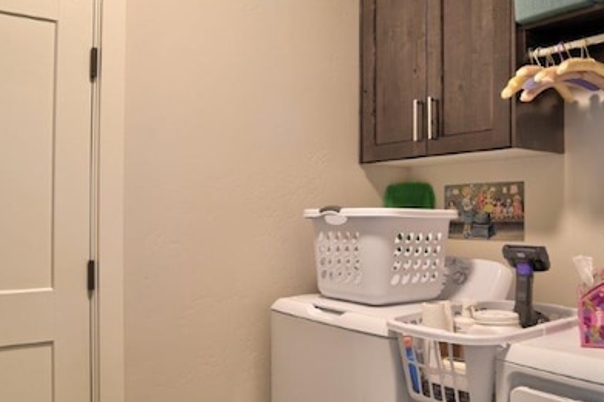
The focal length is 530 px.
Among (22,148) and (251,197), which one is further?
(251,197)

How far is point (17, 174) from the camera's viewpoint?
173 centimetres

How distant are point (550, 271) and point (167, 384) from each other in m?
1.54

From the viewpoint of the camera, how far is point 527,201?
2140 millimetres

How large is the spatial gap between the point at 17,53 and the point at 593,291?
1856mm

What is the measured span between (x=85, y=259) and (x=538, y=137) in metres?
1.69

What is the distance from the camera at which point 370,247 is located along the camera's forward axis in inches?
72.1

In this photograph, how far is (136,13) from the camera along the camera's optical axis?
195 cm

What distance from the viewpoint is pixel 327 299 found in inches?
80.4

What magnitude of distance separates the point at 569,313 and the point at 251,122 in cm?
138

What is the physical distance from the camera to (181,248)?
2033mm

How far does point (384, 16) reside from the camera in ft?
7.89

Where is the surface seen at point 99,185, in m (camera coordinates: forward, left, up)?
(1.85, 0.72, 0.05)

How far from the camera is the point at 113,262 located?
1864mm

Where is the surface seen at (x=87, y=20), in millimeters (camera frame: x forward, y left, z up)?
(1850, 760, 636)

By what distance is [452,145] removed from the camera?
2068mm

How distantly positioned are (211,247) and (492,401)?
1.18m

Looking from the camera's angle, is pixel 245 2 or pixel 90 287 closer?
pixel 90 287

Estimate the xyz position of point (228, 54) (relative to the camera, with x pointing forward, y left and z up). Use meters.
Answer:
(2.17, 0.30, 0.60)

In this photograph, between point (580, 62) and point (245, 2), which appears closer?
point (580, 62)

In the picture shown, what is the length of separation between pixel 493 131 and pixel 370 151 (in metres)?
0.68
